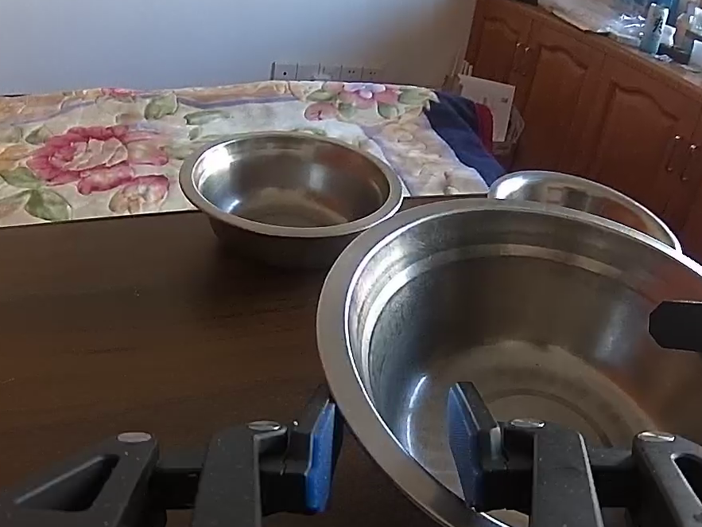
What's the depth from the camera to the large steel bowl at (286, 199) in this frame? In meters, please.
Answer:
~0.372 meters
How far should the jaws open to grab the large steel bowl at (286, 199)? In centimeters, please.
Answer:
~11.6 centimeters
